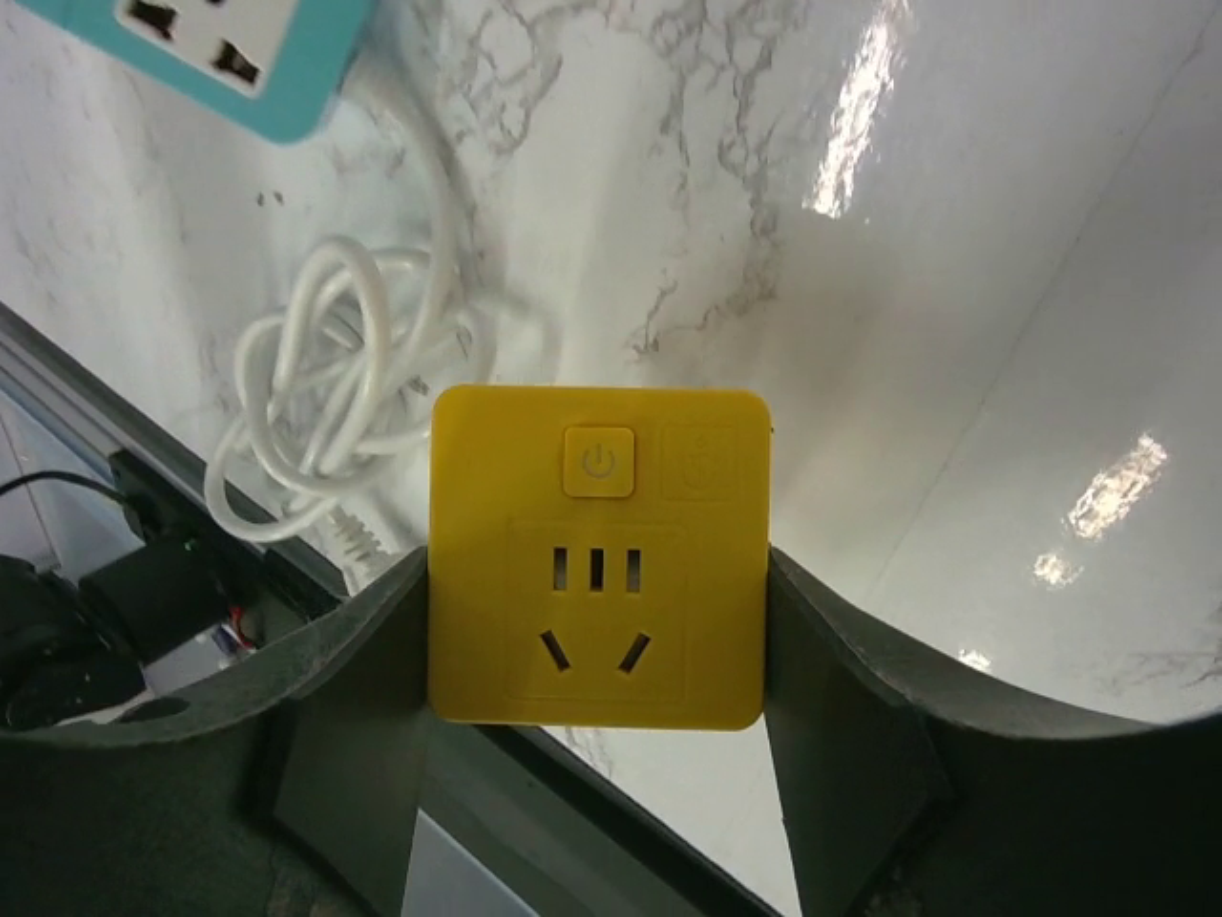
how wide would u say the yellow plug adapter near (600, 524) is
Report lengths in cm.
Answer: 5.7 centimetres
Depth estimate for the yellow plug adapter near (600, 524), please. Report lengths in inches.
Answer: 5.0 inches
